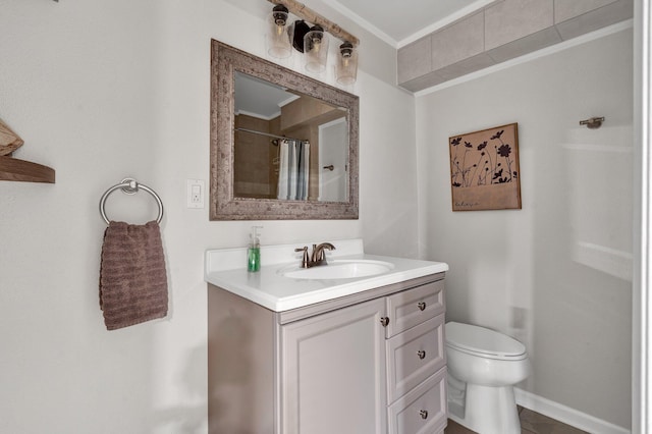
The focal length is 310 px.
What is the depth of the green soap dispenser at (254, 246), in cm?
132.9
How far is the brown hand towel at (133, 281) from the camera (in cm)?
103.6
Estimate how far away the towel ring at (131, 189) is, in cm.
108.8
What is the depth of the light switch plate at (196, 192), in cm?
127.7
